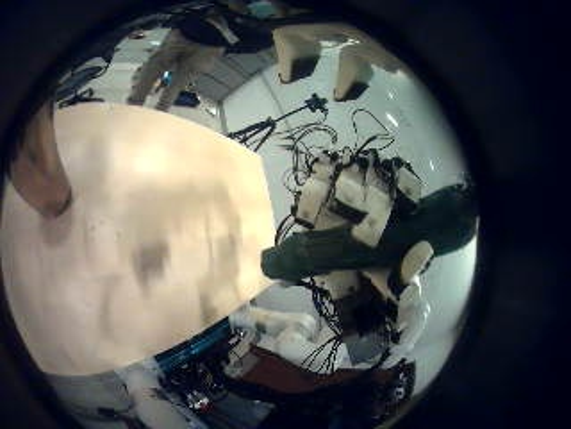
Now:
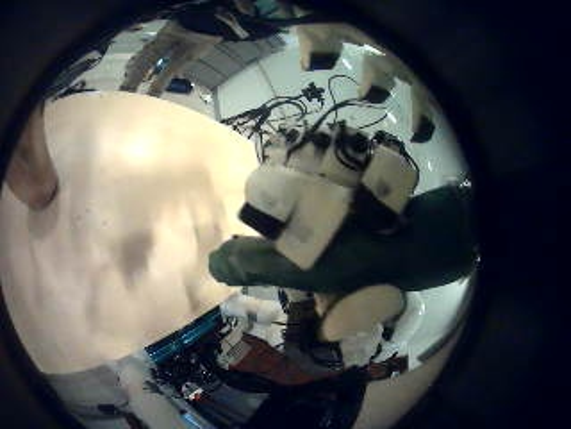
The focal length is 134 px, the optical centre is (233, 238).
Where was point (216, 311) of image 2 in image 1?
[225, 322]
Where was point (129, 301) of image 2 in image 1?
[142, 311]
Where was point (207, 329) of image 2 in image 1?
[216, 340]
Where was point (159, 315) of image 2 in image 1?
[171, 325]
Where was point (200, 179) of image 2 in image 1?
[212, 193]
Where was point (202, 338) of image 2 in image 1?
[210, 349]
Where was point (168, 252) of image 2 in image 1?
[181, 264]
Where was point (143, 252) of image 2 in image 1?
[157, 264]
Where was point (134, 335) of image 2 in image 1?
[145, 343]
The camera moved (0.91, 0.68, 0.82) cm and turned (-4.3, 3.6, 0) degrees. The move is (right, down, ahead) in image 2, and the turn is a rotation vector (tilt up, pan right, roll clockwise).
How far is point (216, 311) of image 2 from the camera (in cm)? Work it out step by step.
Same point in image 1: (225, 322)
Lens distortion: too large to triangulate
Estimated depth ≈ 45.5 cm
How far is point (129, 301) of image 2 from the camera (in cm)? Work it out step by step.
Same point in image 1: (142, 311)
Lens distortion: too large to triangulate
Estimated depth ≈ 22.4 cm
